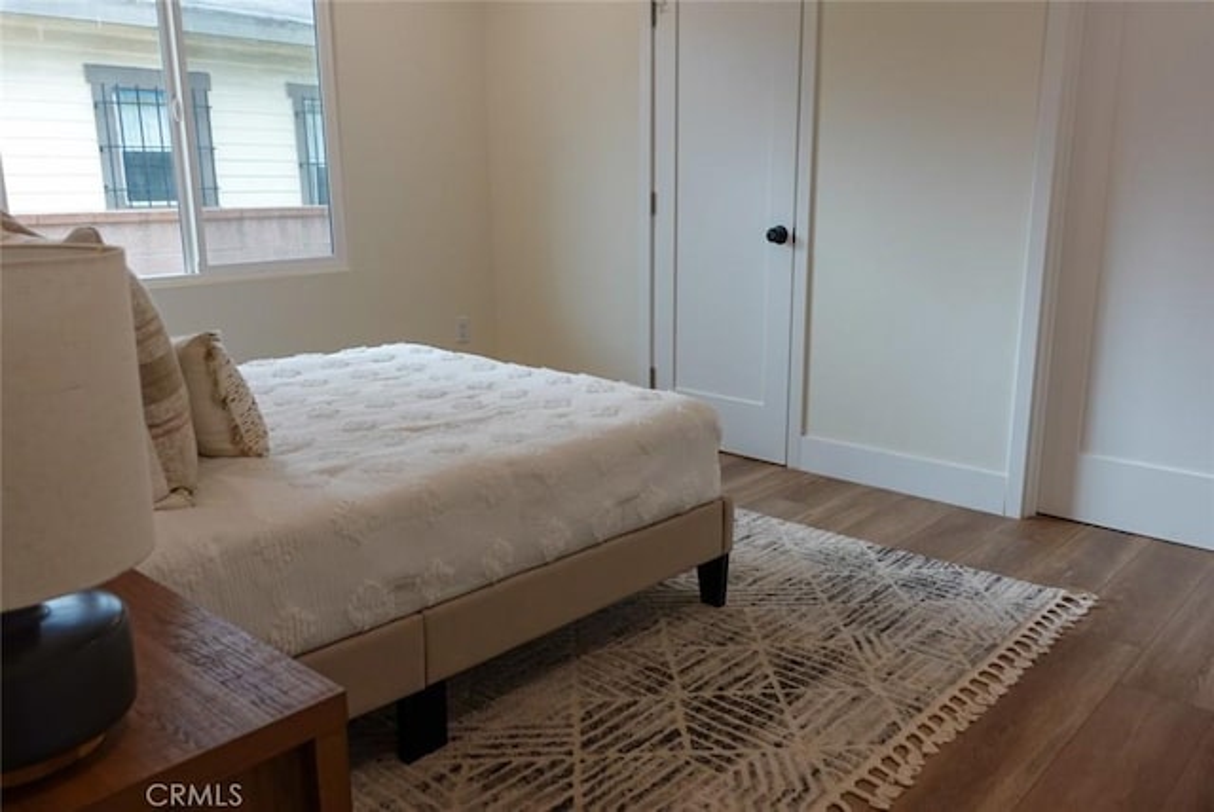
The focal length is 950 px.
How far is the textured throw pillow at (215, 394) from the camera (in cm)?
200.6
